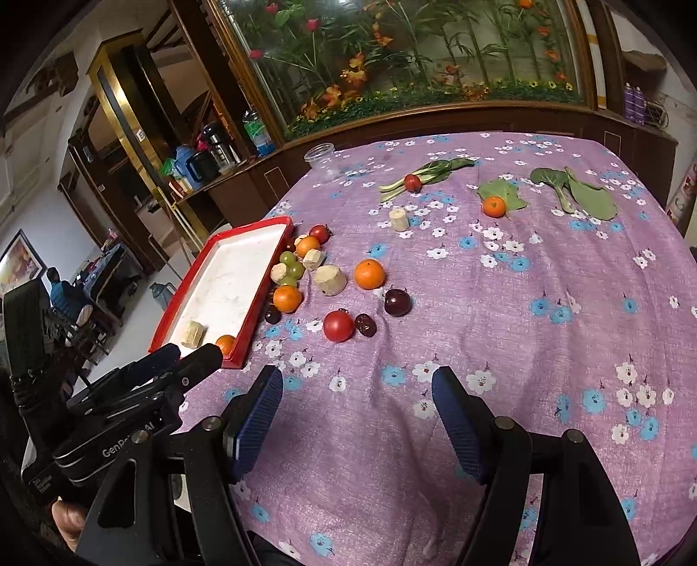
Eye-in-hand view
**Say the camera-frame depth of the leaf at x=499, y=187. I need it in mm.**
About 361 mm from the camera.

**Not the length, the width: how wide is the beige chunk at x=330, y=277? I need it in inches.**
Maybe 1.6 in.

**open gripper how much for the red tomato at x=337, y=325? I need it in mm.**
roughly 33 mm

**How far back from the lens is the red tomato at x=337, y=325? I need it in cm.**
It's roughly 27.0 cm from the lens.

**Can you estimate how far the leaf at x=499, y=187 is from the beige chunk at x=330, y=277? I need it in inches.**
12.1 in

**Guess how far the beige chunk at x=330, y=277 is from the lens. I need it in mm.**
It's about 320 mm away.

